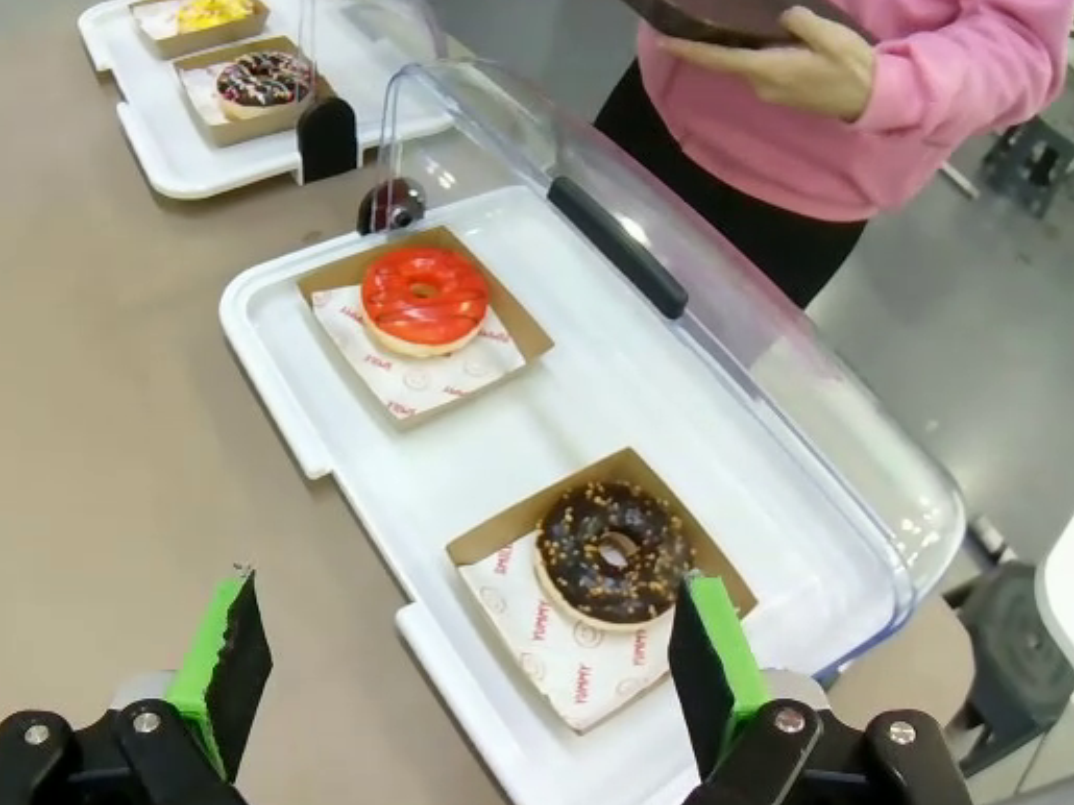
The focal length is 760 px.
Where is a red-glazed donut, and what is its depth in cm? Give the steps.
Location: (424, 295)
Opposite edges: (363, 302), (486, 302)
Size in pixels = 486 - 363 = 123 px
True size ≈ 8.6 cm
Distance from the camera = focal length × true size / size in pixels = 760 × 8.6 / 123 = 53.1 cm
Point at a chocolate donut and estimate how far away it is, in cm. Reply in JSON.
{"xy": [614, 551], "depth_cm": 43.4}
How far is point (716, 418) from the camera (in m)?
0.530
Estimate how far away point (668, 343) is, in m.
0.568
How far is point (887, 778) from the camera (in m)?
0.077
